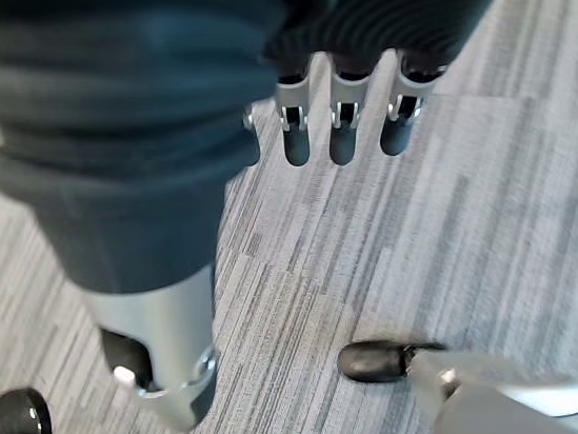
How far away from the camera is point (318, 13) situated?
0.06m

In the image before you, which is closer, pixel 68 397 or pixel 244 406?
pixel 244 406

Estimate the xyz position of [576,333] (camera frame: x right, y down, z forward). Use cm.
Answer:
(42.5, 17.3, 49.8)

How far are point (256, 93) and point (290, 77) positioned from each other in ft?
0.21

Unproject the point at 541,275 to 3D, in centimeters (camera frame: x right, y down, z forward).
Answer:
(39.8, 9.3, 53.4)

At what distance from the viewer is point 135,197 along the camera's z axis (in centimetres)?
4.6

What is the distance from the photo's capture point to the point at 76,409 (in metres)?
0.81

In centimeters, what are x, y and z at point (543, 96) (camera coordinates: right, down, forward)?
(44.7, -21.1, 60.4)

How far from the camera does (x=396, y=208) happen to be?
639mm

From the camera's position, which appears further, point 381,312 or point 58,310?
point 58,310

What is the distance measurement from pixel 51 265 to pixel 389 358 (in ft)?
3.44

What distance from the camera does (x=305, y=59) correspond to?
3.98 inches

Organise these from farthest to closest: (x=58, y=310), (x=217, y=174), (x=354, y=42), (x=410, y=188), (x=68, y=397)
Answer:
1. (x=58, y=310)
2. (x=68, y=397)
3. (x=410, y=188)
4. (x=354, y=42)
5. (x=217, y=174)

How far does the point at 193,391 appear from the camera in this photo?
8.8 centimetres

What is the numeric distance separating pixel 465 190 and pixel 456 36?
0.59 m

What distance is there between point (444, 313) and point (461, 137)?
1.059 ft

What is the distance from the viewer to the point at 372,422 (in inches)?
21.81

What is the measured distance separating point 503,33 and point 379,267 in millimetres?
508

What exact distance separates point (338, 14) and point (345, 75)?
61 millimetres

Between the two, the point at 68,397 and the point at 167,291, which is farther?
the point at 68,397

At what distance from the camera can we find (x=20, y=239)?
1.16 m

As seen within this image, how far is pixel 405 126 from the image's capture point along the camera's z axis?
175 mm

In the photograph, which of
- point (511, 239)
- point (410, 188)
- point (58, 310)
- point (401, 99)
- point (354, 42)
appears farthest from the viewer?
point (58, 310)
